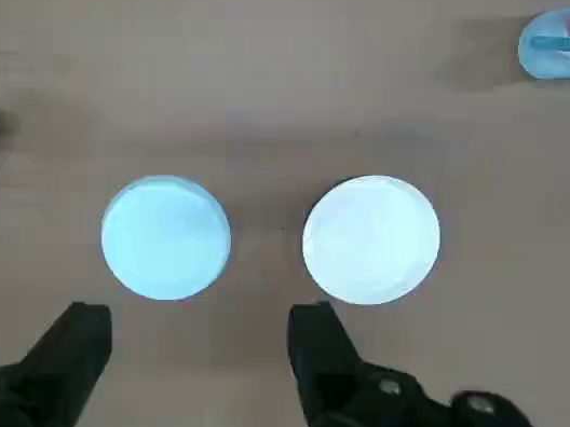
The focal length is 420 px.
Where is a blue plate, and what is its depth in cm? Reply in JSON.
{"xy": [166, 237], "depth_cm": 54.5}
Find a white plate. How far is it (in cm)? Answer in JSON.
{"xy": [372, 237], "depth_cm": 57.2}
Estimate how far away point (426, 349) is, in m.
0.618
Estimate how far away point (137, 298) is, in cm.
61.0
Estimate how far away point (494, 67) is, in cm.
53.4
